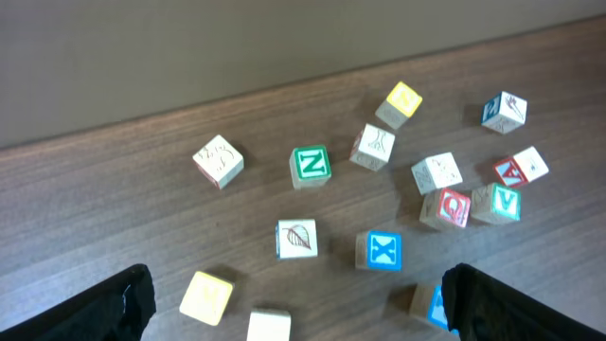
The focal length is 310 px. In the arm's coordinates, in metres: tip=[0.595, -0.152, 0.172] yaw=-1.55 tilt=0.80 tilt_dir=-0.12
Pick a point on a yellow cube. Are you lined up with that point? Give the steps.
Yellow cube: pixel (209, 290)
Spot straight below the gripper: (271, 279)
Gap right in the image ≈ -0.046 m
Gap up in the image ≈ -0.008 m
Image right, in the arm's axes = (cos(yaw), sin(yaw)) = (cos(-1.55), sin(-1.55)) = (0.021, -1.000)
Image up, in the arm's axes = (-sin(yaw), cos(yaw)) = (1.000, 0.021)
Move = gap right · image right + gap up · image up = -0.046 · (0.021, -1.000) + (-0.008) · (1.000, 0.021) = (-0.009, 0.046) m
New position = tip + move = (0.595, -0.152) + (-0.009, 0.046) = (0.586, -0.106) m
Length of the move = √((-0.009)² + 0.046²) = 0.047 m
Lined up (within 0.02 m)? 0.047 ≥ 0.02, so no
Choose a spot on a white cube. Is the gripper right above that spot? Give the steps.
White cube: pixel (218, 159)
Spot straight below the gripper: (271, 279)
Gap right in the image ≈ -0.050 m
Gap up in the image ≈ 0.093 m
Image right, in the arm's axes = (cos(yaw), sin(yaw)) = (cos(-1.55), sin(-1.55)) = (0.021, -1.000)
Image up, in the arm's axes = (-sin(yaw), cos(yaw)) = (1.000, 0.021)
Move = gap right · image right + gap up · image up = -0.050 · (0.021, -1.000) + 0.093 · (1.000, 0.021) = (0.092, 0.052) m
New position = tip + move = (0.595, -0.152) + (0.092, 0.052) = (0.687, -0.100) m
Length of the move = √(0.092² + 0.052²) = 0.106 m
Lined up (within 0.02 m)? 0.106 ≥ 0.02, so no
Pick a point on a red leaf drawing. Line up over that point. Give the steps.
Red leaf drawing: pixel (297, 236)
Spot straight below the gripper: (271, 279)
Gap right in the image ≈ 0.018 m
Gap up in the image ≈ 0.033 m
Image right, in the arm's axes = (cos(yaw), sin(yaw)) = (cos(-1.55), sin(-1.55)) = (0.021, -1.000)
Image up, in the arm's axes = (-sin(yaw), cos(yaw)) = (1.000, 0.021)
Move = gap right · image right + gap up · image up = 0.018 · (0.021, -1.000) + 0.033 · (1.000, 0.021) = (0.033, -0.017) m
New position = tip + move = (0.595, -0.152) + (0.033, -0.017) = (0.628, -0.169) m
Length of the move = √(0.033² + (-0.017)²) = 0.037 m
Lined up to begin with (within 0.02 m)? 0.037 ≥ 0.02, so no
